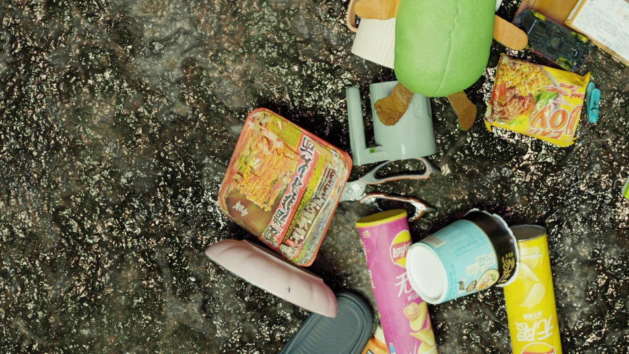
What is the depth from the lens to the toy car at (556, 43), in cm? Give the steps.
Opposite edges: (513, 20), (586, 57)
Real span across the view ≈ 10.6 cm
Span in the image = √((586 - 513)² + (57 - 20)²) = 82 px
Focal length ≈ 610 px
Depth = focal length · real span / span in the image = 610 · 10.6 / 82 = 78.9 cm
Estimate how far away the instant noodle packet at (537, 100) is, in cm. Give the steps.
Opposite edges: (491, 90), (581, 111)
Real span across the view ≈ 12.5 cm
Span in the image = √((581 - 491)² + (111 - 90)²) = 92 px
Depth = focal length · real span / span in the image = 610 · 12.5 / 92 = 82.9 cm
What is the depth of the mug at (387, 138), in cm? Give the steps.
Opposite edges: (348, 127), (432, 116)
Real span across the view ≈ 11.2 cm
Span in the image = √((432 - 348)² + (127 - 116)²) = 85 px
Depth = focal length · real span / span in the image = 610 · 11.2 / 85 = 80.4 cm
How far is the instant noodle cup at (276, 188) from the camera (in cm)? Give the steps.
Opposite edges: (306, 130), (260, 240)
Real span across the view ≈ 16.2 cm
Span in the image = √((306 - 260)² + (240 - 130)²) = 119 px
Depth = focal length · real span / span in the image = 610 · 16.2 / 119 = 83.0 cm
